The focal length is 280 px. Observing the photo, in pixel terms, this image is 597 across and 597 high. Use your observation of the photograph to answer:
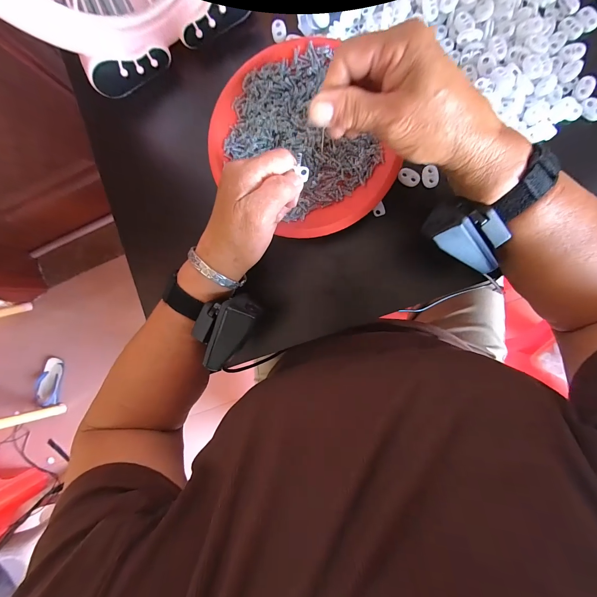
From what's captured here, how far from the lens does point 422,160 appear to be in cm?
20.3

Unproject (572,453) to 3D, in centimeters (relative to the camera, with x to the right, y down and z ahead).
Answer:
(14.7, 8.3, 15.2)

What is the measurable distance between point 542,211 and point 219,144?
0.29 m

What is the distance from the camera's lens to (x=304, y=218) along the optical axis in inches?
11.72

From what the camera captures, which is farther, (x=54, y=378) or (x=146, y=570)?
(x=54, y=378)

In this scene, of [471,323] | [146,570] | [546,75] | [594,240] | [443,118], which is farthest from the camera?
[471,323]

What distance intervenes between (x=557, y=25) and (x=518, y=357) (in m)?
0.51

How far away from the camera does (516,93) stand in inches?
10.71

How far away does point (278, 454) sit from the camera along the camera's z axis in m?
0.18

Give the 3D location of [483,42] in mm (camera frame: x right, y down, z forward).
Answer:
(179, -249, 275)

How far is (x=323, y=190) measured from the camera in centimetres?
30.1

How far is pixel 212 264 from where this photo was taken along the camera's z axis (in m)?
0.23

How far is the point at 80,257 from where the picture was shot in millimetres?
1330

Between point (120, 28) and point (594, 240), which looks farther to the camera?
point (120, 28)

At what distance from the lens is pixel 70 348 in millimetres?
1425

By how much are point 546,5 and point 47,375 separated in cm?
169.1

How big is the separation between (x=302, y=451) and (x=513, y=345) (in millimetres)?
621

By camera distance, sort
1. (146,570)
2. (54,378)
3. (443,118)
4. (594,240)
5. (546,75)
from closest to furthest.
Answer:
(146,570) → (443,118) → (594,240) → (546,75) → (54,378)

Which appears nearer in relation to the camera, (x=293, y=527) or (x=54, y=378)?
(x=293, y=527)

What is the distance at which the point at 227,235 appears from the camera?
216 millimetres

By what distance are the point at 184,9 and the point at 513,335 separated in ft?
2.54

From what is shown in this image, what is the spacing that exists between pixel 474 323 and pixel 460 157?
382mm

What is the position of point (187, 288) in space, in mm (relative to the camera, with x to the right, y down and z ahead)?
(-93, -9, 237)
